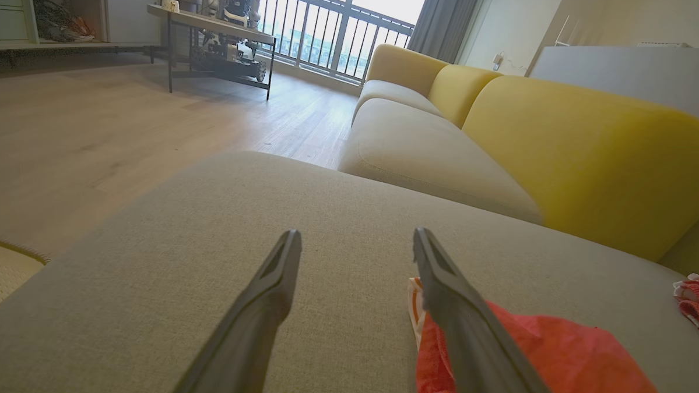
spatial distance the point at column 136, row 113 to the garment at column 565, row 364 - 1.86 m
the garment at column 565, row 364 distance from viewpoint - 0.21 m
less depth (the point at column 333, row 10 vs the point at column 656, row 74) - The point at column 656, row 74
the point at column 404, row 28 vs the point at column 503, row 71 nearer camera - The point at column 503, row 71
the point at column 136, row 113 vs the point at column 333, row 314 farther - The point at column 136, row 113
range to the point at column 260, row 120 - 1.89 m
